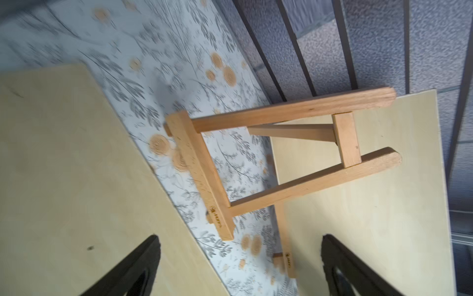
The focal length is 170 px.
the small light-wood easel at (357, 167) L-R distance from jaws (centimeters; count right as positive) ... 13
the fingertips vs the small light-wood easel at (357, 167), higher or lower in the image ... lower
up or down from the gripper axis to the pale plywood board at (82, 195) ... down
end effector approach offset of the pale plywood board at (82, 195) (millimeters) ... 69
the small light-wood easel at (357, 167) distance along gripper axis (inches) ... 4
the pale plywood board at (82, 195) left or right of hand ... left
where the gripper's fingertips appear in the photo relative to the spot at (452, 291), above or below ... above
